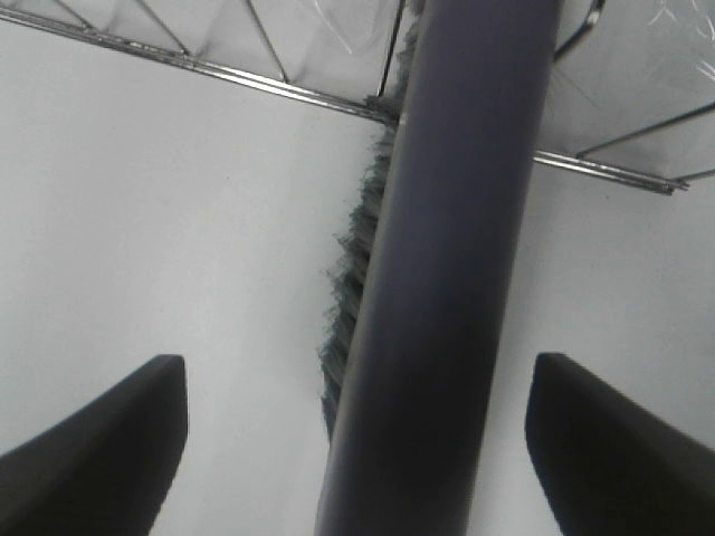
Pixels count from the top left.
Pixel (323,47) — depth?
21.6 cm
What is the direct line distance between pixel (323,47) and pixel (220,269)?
9.6 cm
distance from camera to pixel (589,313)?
22.1 cm
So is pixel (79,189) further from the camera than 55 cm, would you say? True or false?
false
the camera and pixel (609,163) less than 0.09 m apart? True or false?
false
